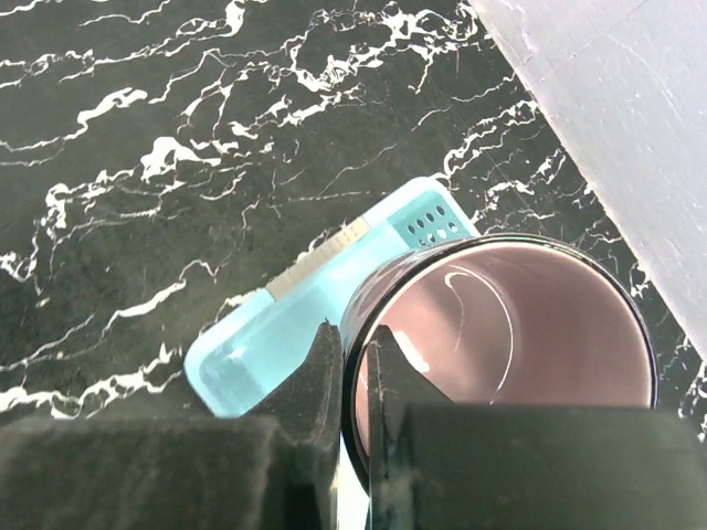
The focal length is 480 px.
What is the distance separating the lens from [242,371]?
13.80 inches

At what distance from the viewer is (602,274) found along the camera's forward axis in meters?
0.13

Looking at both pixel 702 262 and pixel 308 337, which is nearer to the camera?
pixel 308 337

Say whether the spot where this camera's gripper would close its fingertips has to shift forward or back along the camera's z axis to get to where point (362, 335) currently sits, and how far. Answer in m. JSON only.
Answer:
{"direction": "back", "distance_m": 0.032}

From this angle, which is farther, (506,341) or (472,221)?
(472,221)

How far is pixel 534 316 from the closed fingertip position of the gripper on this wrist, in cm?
6.5

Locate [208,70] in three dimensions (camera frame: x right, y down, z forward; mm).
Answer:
(-117, -158, 390)

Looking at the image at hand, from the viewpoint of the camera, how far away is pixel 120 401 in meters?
0.33

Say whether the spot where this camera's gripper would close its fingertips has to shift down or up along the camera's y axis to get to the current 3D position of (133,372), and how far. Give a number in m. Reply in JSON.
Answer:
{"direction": "down", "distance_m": 0.053}

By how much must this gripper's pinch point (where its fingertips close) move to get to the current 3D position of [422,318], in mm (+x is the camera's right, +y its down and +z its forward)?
(25, 0, 34)

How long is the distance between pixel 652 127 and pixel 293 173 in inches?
12.63

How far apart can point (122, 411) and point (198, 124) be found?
0.22m

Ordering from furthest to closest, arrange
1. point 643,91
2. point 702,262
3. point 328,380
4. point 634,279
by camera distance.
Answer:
point 634,279 > point 702,262 > point 643,91 > point 328,380

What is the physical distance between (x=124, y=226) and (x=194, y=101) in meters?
0.12

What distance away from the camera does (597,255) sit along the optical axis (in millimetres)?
480

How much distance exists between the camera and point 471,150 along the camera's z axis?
0.46m

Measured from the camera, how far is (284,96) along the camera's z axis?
407 mm

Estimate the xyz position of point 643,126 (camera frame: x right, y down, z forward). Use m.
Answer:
(0.263, -0.126, 0.425)

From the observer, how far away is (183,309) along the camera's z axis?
1.144 feet

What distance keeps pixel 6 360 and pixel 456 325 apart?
0.965 feet

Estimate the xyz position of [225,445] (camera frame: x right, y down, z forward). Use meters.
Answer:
(-0.009, 0.012, 0.033)

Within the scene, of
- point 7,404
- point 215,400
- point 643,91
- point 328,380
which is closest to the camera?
point 328,380

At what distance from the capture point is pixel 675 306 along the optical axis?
0.49 m

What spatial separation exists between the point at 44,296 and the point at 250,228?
0.15 meters

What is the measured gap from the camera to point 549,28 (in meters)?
0.44

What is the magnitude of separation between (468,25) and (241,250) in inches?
13.00

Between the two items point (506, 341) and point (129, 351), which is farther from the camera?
point (129, 351)
